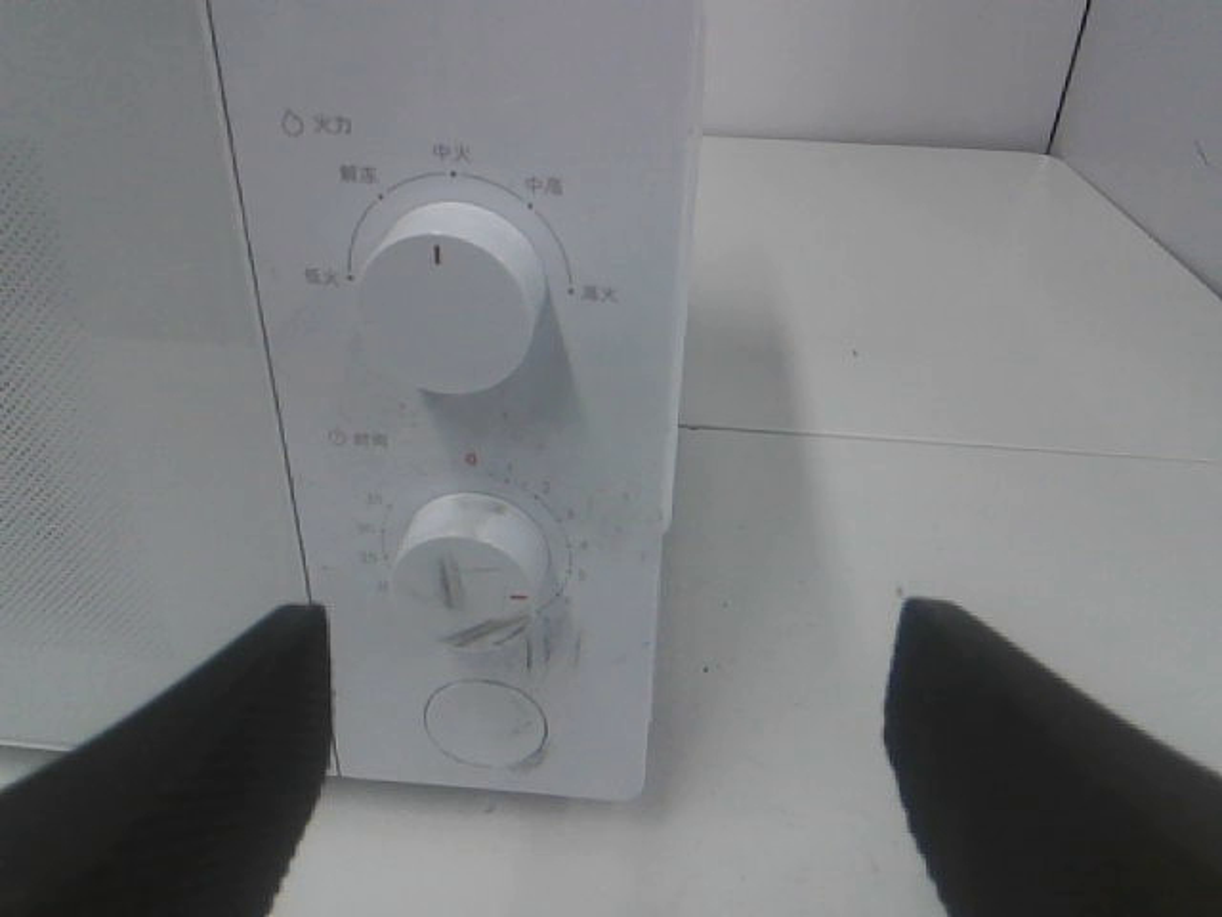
A grasp on the round control @ (x=451, y=281) requires a jaw opening of about 36 mm.
Of the round control @ (x=451, y=281) and the round button @ (x=485, y=725), the one farther from the camera is the round button.
The breadth of the round button @ (x=485, y=725) is about 35 mm.
